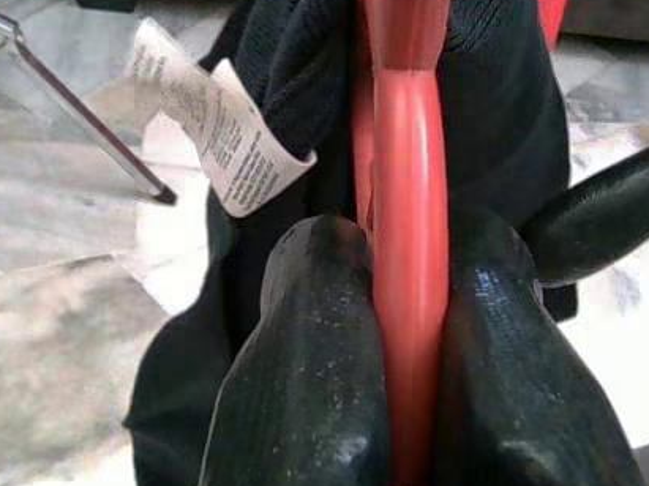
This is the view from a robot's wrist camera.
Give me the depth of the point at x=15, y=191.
1068 mm
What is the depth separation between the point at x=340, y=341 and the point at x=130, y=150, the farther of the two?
972 mm
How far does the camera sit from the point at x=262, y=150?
121 mm
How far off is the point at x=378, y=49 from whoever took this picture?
70 mm
